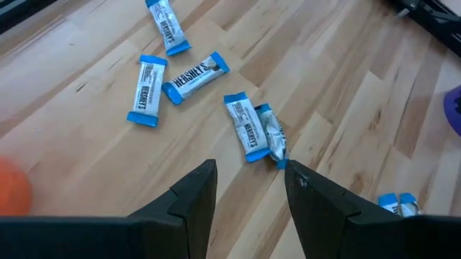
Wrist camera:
(1) Along the approach direction, how far must the gripper still advance to reach the orange plastic cup? Round it. Write numbers in words.
Solution: Eight centimetres
(2) To aim the TCP right at the orange plastic cup, is that up or down in the image?
Solution: Down
(3) Left or right: which way must the jaws travel to line up with the orange plastic cup?
Solution: Left
